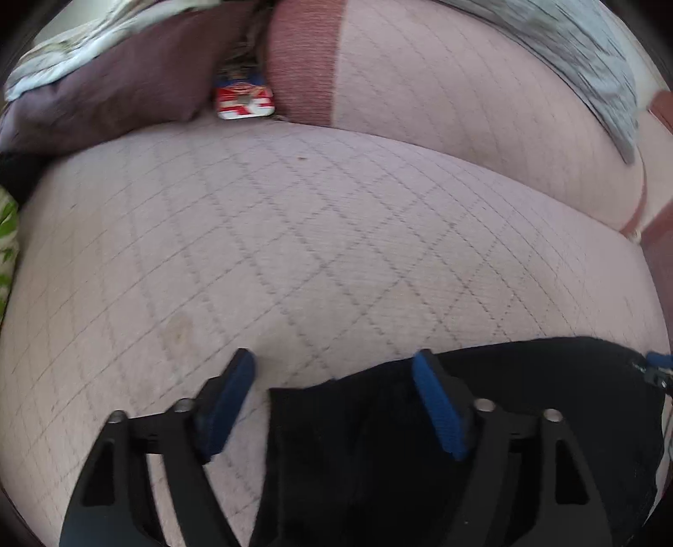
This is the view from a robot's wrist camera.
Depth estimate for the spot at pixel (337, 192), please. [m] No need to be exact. 0.19 metres.
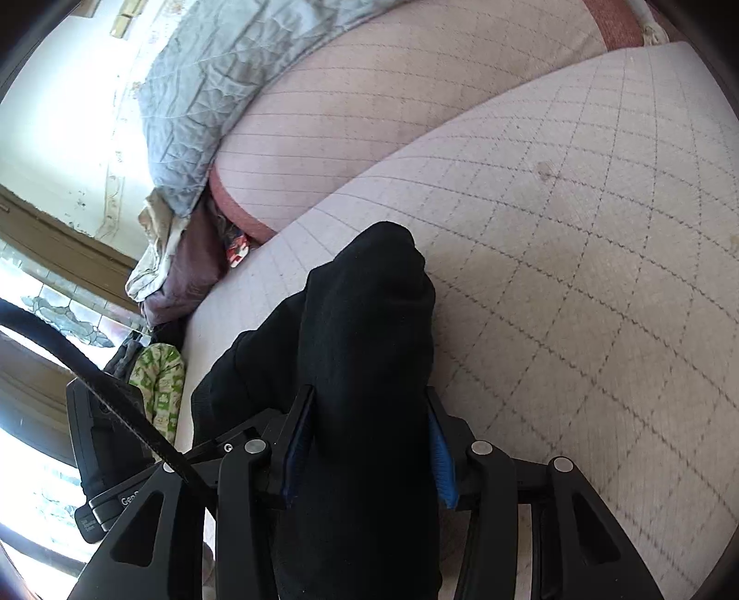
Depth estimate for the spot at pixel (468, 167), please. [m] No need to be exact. 0.20 metres.
